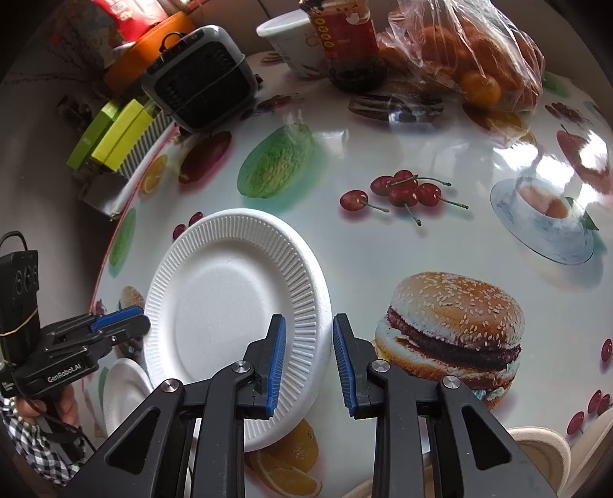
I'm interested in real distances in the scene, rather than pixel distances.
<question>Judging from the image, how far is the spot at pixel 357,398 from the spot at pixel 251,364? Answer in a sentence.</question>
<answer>My estimate is 4.0 cm.</answer>
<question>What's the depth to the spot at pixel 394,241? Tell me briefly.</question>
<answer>Approximately 13.7 cm.</answer>
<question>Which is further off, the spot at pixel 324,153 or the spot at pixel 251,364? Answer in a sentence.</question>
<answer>The spot at pixel 324,153 is further away.</answer>
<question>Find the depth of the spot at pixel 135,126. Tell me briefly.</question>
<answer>Roughly 34.3 cm from the viewpoint.</answer>
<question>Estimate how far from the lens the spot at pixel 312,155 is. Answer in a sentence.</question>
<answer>That's 18.4 cm.</answer>
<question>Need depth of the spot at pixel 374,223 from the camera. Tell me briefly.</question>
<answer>Estimated at 14.6 cm.</answer>
